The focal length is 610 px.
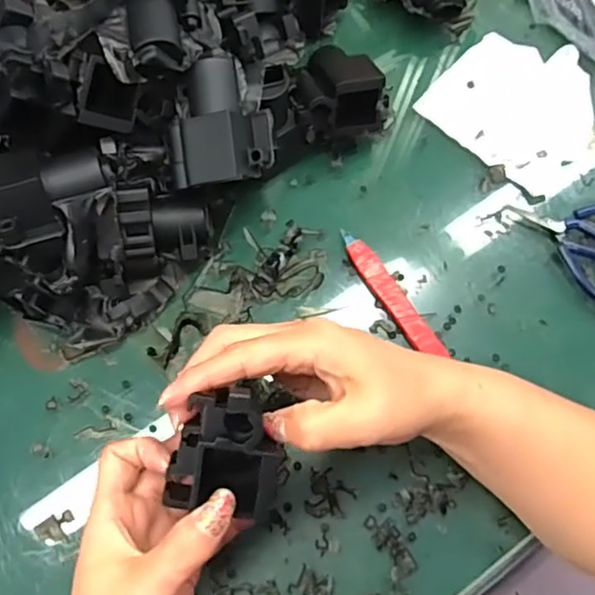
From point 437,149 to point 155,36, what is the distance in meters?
0.220

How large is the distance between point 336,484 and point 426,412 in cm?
10.9

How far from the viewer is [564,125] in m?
0.451

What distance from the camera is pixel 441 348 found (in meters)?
0.396

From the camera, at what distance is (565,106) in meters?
0.456

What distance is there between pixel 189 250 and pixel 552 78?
299 mm

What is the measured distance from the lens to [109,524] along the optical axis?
0.281m

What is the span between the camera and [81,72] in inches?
12.72

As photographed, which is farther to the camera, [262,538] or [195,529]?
[262,538]

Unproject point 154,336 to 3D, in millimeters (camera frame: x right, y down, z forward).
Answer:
(-93, 25, 387)

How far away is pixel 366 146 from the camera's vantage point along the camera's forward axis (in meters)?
0.441

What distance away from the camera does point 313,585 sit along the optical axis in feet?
1.153

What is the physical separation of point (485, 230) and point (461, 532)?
19.7 cm

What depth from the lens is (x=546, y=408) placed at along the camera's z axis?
12.38 inches

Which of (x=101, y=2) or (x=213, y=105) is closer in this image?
(x=101, y=2)

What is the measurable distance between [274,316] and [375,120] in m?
0.147

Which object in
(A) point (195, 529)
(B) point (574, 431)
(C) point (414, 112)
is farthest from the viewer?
(C) point (414, 112)

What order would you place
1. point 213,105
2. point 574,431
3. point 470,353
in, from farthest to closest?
point 470,353, point 213,105, point 574,431

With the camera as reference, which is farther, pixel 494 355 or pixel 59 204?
pixel 494 355

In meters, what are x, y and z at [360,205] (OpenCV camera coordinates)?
(0.042, -0.064, 0.432)

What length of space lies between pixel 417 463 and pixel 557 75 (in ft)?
1.003

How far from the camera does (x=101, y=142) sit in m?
0.356

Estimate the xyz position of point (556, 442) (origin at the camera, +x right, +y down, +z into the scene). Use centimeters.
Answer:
(12.5, 7.1, 30.8)
